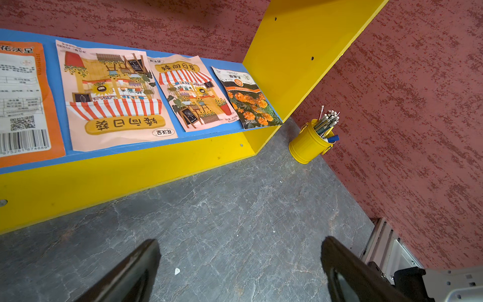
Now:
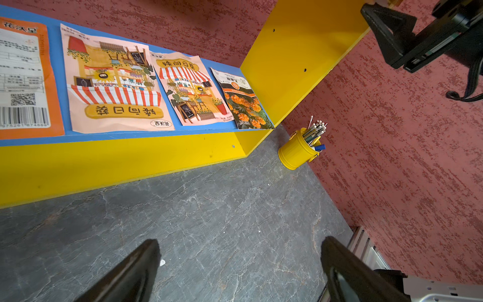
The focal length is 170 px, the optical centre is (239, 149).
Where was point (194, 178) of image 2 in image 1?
[203, 182]
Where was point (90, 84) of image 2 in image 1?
[89, 99]
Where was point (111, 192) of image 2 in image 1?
[122, 204]
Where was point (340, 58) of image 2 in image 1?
[352, 41]
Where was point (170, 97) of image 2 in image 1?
[172, 102]
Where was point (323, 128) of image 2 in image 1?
[336, 118]
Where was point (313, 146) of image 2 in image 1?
[326, 137]
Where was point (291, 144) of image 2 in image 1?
[302, 137]
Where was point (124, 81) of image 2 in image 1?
[123, 91]
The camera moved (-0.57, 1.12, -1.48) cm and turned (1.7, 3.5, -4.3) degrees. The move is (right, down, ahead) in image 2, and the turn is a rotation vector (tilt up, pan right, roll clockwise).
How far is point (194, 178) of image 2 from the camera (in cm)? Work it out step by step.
Same point in image 1: (203, 182)
Lens distortion: small
Corrected for the turn = (203, 182) rotated by (-1.7, -3.5, 4.3) degrees = (189, 185)
Parallax in y = 185 − 178 = 7 px, too small to triangulate
Depth ≈ 39.3 cm
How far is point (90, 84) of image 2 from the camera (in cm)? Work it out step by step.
Same point in image 1: (89, 99)
Lens distortion: small
Corrected for the turn = (89, 99) rotated by (-1.7, -3.5, 4.3) degrees = (75, 90)
Parallax in x = 75 − 90 = -15 px
Pixels from centre = 75 − 239 = -164 px
Depth = (focal length × move right − pixels from centre × move ahead) / parallax = (170 × (-0.57) − (-164) × (-1.48)) / (-15) = (-96.9 − 242.72) / (-15) = -339.62 / (-15) = 22.6 cm
